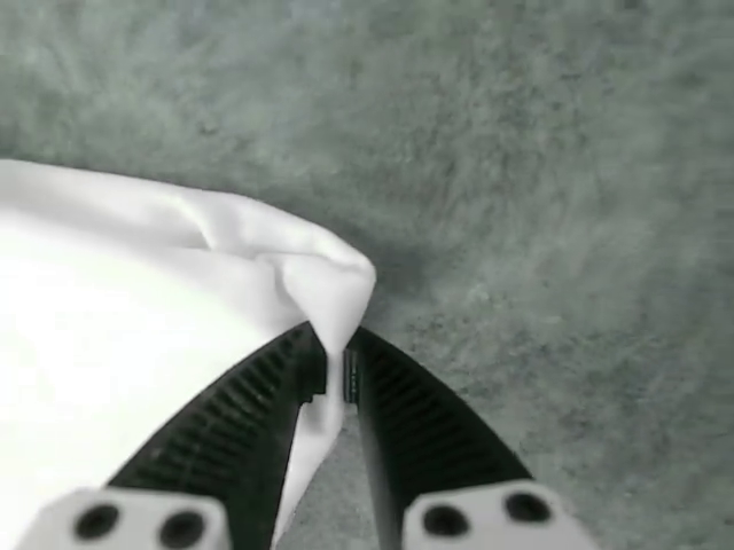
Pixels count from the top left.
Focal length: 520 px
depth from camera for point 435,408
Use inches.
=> Point 435,408 sits about 4.0 inches away.
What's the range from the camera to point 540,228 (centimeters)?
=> Point 540,228 sits about 12.2 centimeters away.
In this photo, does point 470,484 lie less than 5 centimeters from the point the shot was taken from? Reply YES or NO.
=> NO.
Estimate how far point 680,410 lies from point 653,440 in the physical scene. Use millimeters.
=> I get 12 millimeters.
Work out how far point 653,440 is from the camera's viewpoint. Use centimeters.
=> That's 14.4 centimeters.
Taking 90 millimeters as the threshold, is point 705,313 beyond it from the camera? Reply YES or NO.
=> YES.
